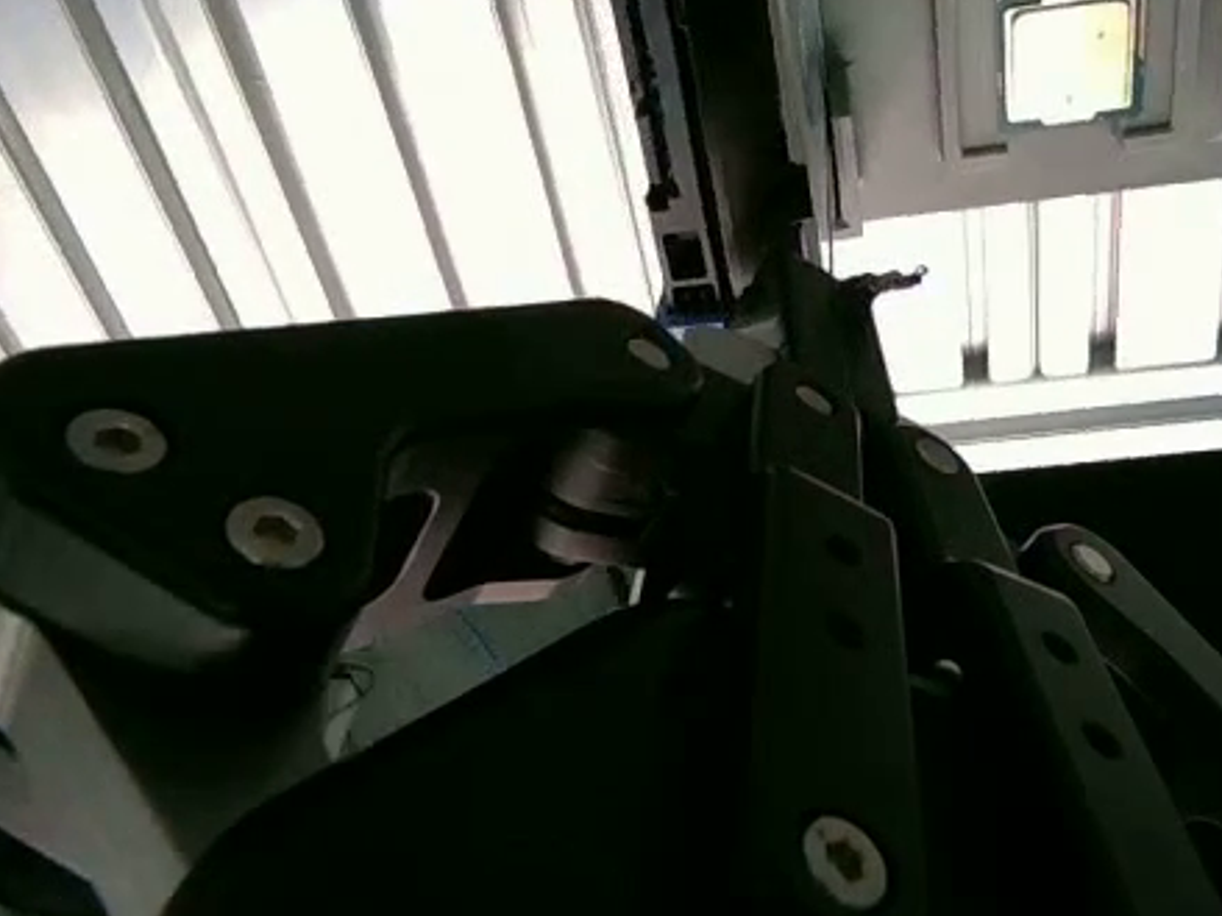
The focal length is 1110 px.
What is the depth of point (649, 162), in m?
0.158
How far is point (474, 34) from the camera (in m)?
0.301
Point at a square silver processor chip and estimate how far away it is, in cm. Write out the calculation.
Location: (1073, 37)
Edges: (1003, 55), (1137, 55)
Size in the image = 1137 - 1003 = 134 px
Physical size ≈ 3.3 cm
Distance = focal length * physical size / size in the image = 1110 * 3.3 / 134 = 27.3 cm
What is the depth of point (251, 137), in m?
0.321
